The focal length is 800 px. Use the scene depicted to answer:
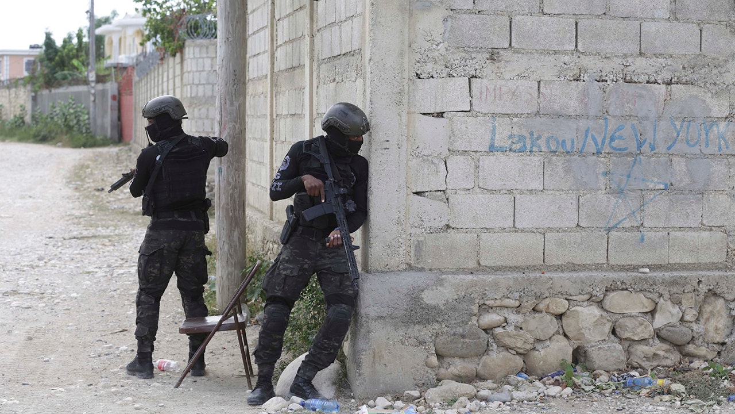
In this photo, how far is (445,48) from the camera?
470cm

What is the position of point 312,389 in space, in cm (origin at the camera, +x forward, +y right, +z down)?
(461, -32, 105)

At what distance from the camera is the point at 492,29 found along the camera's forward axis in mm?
4746

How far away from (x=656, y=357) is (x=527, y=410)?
3.52 feet

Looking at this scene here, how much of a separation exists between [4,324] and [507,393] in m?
4.31

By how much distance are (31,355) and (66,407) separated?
1.39m

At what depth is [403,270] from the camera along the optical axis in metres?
4.76

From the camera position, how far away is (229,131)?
22.0 feet

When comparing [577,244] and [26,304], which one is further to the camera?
[26,304]

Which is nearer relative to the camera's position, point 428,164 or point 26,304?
point 428,164

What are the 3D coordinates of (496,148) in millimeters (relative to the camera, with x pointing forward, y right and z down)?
(4797, 775, -350)

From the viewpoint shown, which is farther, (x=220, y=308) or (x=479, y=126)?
(x=220, y=308)

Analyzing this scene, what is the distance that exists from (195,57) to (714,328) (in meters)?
10.2

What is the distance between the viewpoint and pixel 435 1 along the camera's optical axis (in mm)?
4660

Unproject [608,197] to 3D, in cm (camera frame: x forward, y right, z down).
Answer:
(495, 150, -6)

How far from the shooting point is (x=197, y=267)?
5.38 metres

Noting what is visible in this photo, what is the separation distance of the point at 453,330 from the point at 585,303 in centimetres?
86

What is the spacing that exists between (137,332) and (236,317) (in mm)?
731

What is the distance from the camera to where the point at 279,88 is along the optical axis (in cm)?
714

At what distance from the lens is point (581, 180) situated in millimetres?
4910

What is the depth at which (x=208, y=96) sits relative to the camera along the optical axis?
13.1 m
